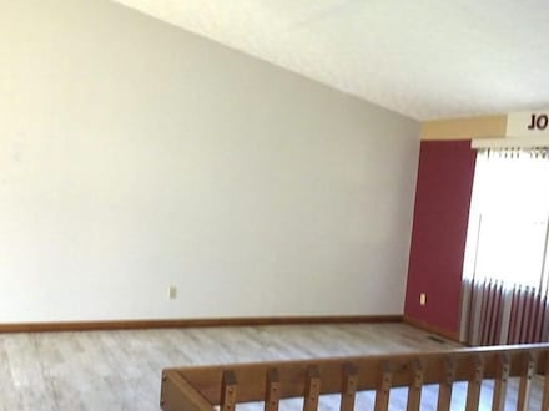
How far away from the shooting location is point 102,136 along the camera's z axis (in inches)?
214

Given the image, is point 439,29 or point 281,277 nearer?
point 439,29

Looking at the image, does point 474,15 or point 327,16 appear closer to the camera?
point 474,15

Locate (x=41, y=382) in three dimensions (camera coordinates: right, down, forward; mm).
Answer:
(-1541, 1184, 4033)

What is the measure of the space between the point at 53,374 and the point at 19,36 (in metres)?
2.78

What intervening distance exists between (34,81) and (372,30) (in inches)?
112

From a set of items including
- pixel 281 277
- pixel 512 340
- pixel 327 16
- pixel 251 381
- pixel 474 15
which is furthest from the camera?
pixel 281 277

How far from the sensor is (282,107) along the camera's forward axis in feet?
20.1

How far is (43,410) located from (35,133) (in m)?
2.54

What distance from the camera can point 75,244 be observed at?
537 cm

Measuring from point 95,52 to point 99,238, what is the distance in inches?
64.1

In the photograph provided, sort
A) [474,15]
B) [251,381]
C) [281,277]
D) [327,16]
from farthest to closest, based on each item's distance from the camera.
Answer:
[281,277]
[327,16]
[474,15]
[251,381]

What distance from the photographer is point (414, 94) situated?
572 cm

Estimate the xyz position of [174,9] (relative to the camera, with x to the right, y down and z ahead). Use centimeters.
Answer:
(-85, -168, 524)

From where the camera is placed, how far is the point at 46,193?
17.3ft

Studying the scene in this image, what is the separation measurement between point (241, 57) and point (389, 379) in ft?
15.0

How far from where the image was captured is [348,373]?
1.82 meters

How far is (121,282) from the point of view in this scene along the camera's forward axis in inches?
219

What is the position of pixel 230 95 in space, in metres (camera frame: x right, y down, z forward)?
(-0.42, -1.07, 5.90)

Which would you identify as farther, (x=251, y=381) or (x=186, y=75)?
(x=186, y=75)

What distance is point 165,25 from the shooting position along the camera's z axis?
18.4 feet

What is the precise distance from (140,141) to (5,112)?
110 cm

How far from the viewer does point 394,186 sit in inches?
263
